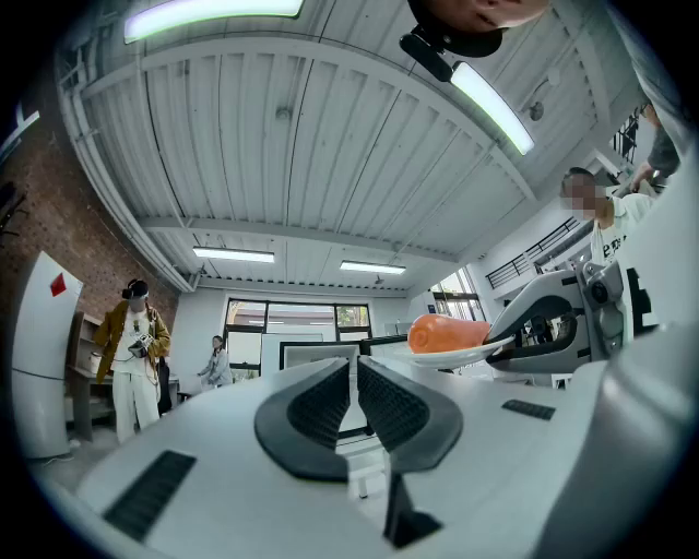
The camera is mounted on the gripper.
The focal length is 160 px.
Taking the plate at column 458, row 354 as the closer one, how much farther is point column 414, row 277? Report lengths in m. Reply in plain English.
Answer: That's about 3.95 metres.
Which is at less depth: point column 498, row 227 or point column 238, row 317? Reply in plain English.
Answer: Should be point column 498, row 227.
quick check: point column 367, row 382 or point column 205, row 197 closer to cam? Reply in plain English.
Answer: Point column 367, row 382 is in front.
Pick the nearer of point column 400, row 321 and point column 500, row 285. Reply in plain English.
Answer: Point column 400, row 321 is closer to the camera.
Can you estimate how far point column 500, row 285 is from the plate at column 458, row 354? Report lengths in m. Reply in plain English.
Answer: Roughly 8.89 metres.
